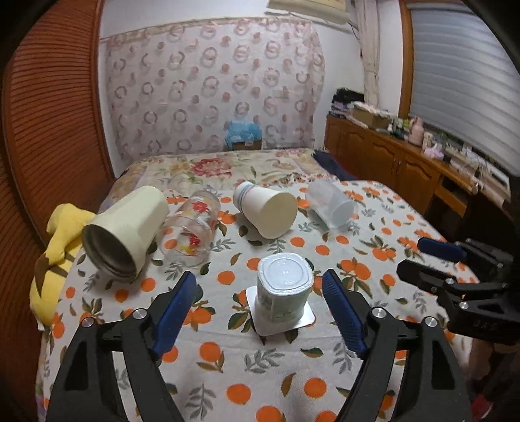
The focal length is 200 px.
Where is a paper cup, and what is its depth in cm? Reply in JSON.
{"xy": [266, 209], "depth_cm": 25.5}
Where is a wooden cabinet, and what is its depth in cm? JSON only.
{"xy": [406, 165], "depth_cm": 114.1}
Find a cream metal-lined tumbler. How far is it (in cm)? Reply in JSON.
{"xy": [125, 230], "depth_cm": 18.5}
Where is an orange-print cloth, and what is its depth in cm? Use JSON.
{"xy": [260, 373], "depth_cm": 14.1}
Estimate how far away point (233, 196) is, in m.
0.314
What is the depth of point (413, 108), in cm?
128.0
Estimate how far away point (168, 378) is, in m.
0.127
